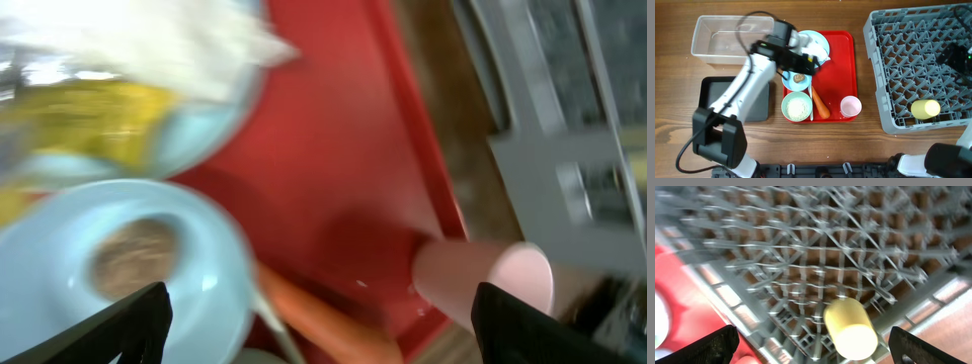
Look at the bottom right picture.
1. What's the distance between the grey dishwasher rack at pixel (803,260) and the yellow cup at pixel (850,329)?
0.168 m
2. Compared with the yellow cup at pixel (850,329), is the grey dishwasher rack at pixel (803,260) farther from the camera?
yes
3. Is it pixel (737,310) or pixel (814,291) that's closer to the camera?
pixel (737,310)
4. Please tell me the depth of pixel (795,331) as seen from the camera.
0.349 m
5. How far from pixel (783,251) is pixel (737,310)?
0.143 m
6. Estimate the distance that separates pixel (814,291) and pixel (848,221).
0.156 m
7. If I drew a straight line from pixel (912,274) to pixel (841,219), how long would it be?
0.175 m
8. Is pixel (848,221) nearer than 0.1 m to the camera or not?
no
